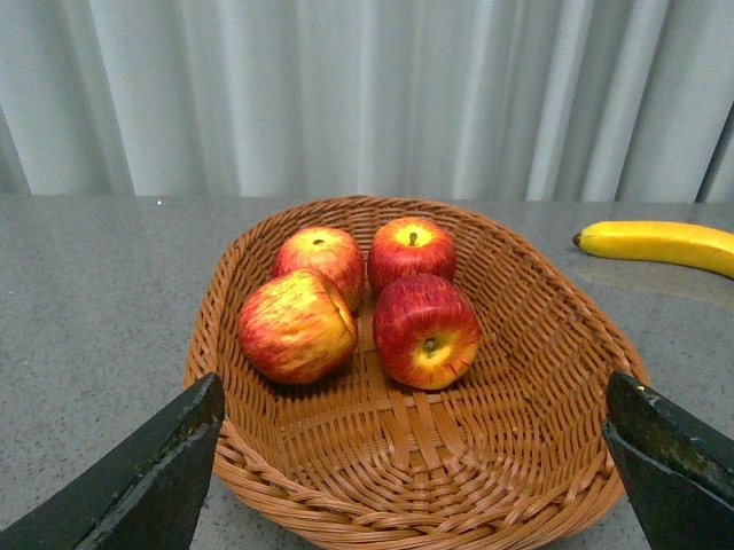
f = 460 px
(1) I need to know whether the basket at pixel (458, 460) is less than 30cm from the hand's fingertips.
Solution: Yes.
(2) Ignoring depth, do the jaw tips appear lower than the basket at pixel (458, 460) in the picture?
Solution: No.
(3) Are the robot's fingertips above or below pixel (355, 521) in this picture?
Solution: Above.
